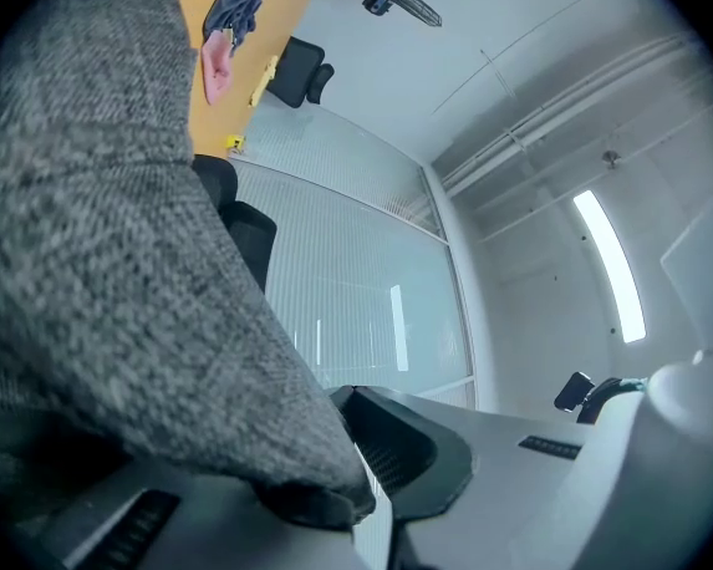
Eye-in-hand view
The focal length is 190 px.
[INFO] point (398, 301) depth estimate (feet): 3
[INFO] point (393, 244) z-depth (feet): 4
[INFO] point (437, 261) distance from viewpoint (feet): 4
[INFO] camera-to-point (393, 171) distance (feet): 5
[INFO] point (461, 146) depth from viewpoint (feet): 6
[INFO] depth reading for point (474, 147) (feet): 6
